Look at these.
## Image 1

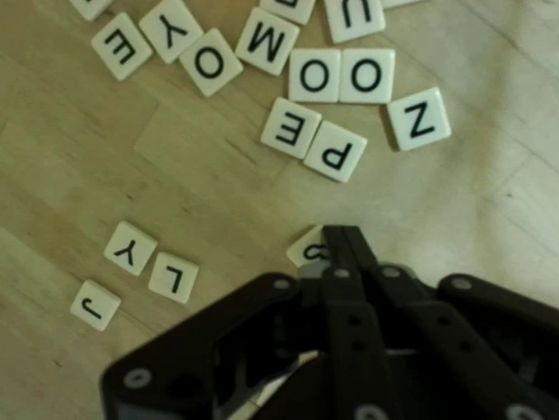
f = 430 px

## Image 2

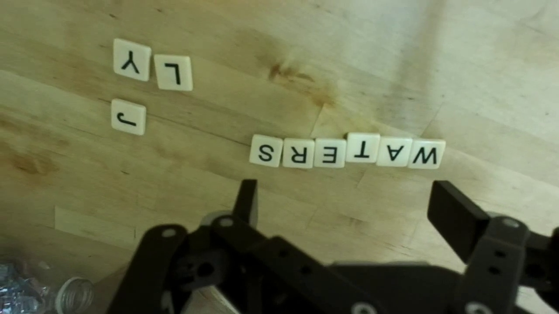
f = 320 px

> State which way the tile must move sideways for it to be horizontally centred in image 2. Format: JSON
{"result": "right"}
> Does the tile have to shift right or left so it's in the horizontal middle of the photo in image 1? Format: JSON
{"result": "left"}
